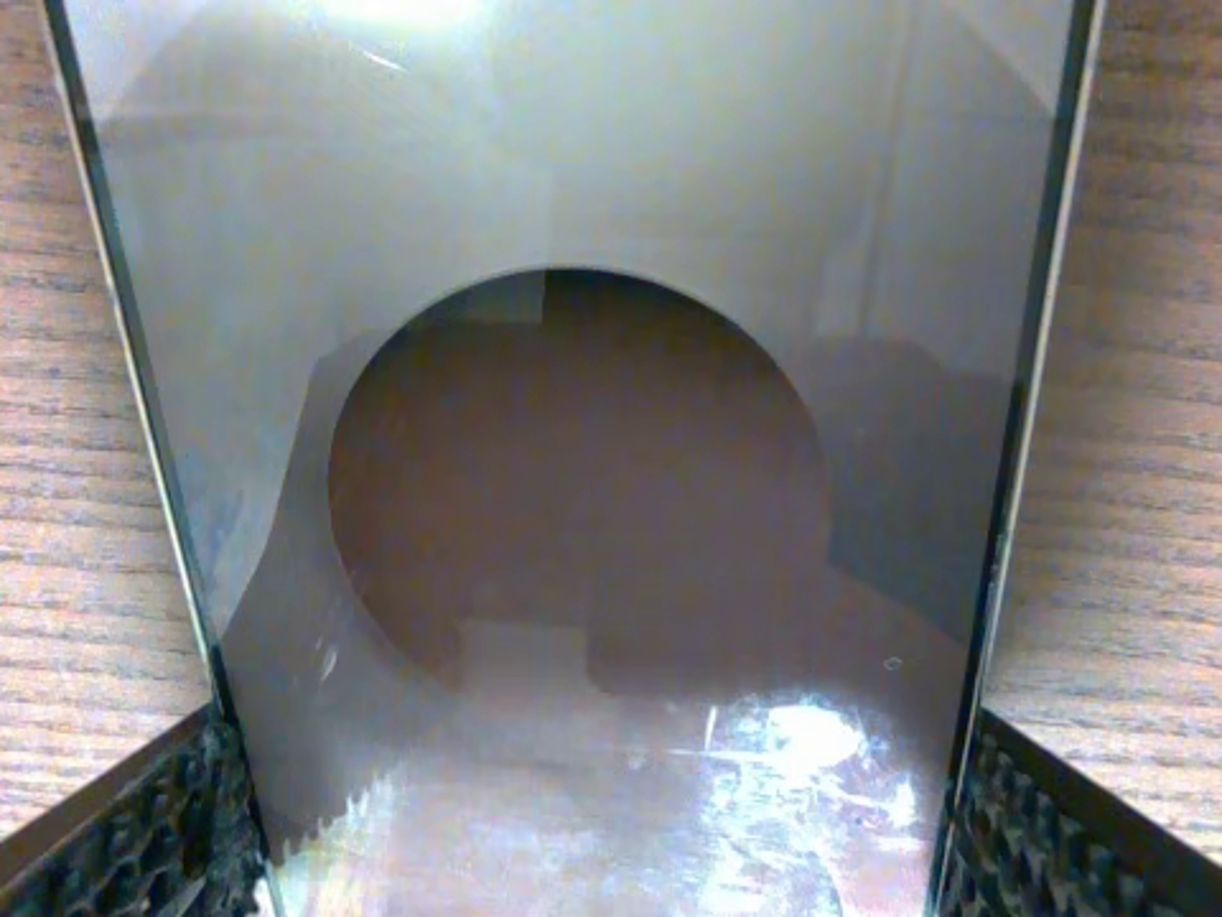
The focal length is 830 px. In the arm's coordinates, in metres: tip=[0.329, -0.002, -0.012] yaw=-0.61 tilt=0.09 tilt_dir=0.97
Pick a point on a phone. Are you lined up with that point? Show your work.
Phone: pixel (581, 266)
Going straight down, the gripper lands at: (612, 752)
Gap right in the picture ≈ -0.002 m
Gap up in the picture ≈ 0.056 m
Picture right, in the arm's axes = (cos(yaw), sin(yaw)) = (cos(-0.61), sin(-0.61)) = (0.820, -0.573)
Picture up, in the arm's axes = (-sin(yaw), cos(yaw)) = (0.573, 0.820)
Move = gap right * picture right + gap up * picture up = -0.002 * (0.820, -0.573) + 0.056 * (0.573, 0.820) = (0.030, 0.047) m
Goal = tip + move = (0.329, -0.002) + (0.030, 0.047) = (0.359, 0.045) m
Length of the move = sqrt(0.030^2 + 0.047^2) = 0.056 m
Lined up (within 0.02 m)? 0.056 >= 0.02, so no
